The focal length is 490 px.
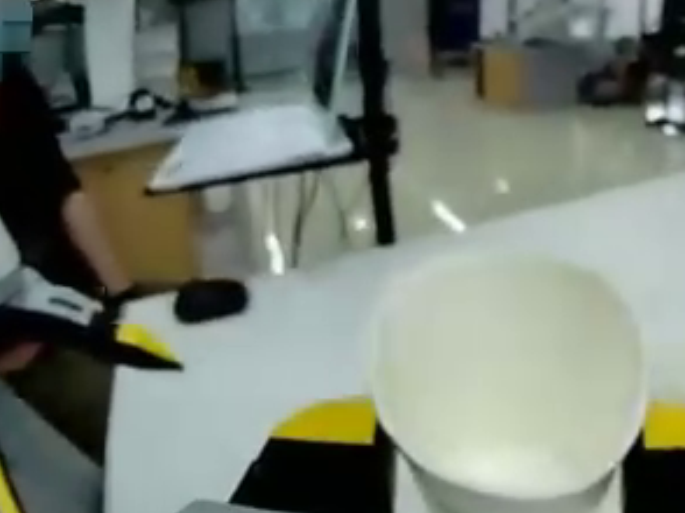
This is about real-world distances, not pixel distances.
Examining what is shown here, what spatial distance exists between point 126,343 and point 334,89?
40.5 cm

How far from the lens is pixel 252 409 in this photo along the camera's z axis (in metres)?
0.44

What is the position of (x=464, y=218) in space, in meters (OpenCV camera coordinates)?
(0.710, -0.222, 2.801)

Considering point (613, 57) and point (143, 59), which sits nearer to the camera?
point (613, 57)

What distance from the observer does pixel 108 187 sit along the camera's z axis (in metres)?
1.88

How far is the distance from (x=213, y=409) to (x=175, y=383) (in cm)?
6.4

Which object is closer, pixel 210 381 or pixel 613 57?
pixel 210 381

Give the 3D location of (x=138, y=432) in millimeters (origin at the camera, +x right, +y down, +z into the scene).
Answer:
(-200, 164, 416)

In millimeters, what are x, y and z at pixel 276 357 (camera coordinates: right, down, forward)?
(-72, 104, 502)

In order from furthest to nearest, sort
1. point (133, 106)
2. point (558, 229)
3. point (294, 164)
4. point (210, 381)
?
point (133, 106) → point (558, 229) → point (294, 164) → point (210, 381)

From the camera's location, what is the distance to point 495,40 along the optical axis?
198.56 inches

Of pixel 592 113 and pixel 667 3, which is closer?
pixel 667 3

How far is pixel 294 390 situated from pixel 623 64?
5508 millimetres

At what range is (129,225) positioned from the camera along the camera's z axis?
6.422ft

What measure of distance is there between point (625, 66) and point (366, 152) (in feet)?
16.86

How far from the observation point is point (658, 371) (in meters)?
0.28

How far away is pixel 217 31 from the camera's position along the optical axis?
5858 mm

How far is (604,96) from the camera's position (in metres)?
4.71

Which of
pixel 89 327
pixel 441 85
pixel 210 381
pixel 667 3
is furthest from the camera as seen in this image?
pixel 441 85

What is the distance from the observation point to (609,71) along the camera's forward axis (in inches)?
179.10

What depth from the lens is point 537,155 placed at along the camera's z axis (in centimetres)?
366.6

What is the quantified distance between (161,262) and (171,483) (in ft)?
5.90

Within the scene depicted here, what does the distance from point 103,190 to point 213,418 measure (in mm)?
1746
